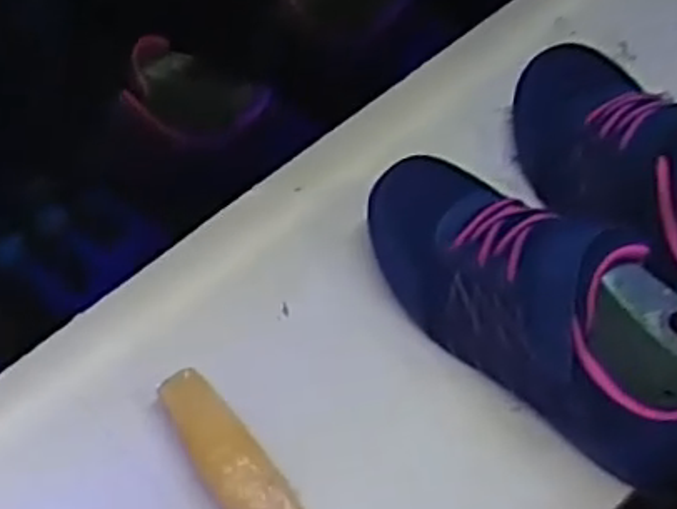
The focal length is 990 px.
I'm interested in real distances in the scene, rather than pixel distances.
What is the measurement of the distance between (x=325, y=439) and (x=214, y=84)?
0.25 metres

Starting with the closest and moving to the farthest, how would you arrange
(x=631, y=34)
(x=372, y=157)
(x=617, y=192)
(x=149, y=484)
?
(x=149, y=484) → (x=617, y=192) → (x=372, y=157) → (x=631, y=34)

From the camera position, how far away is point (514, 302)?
49.0 cm

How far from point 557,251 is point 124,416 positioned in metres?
0.23

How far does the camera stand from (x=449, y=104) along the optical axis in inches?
25.60

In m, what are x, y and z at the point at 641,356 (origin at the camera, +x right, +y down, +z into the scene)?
(0.136, 0.047, 0.464)

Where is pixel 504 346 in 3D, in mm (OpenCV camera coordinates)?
(81, 46, 499)

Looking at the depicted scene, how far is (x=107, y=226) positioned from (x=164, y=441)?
19.6 cm

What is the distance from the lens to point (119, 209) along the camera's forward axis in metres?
0.63

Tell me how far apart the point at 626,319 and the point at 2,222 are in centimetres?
39.9

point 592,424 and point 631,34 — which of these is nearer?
point 592,424

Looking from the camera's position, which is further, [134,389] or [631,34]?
[631,34]

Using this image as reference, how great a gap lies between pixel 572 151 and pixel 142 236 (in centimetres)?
26.5

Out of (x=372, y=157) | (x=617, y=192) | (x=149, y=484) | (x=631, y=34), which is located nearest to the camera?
(x=149, y=484)

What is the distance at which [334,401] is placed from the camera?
0.50m

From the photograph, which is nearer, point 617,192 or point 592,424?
point 592,424

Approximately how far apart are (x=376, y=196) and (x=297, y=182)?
0.06m

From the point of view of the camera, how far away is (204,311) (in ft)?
1.76

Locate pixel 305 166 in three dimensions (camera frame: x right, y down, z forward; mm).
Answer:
(-21, -53, 604)

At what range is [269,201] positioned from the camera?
1.927 feet

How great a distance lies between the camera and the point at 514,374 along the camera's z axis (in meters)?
0.50

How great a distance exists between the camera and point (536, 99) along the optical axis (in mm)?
613

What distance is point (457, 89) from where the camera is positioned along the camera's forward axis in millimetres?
659
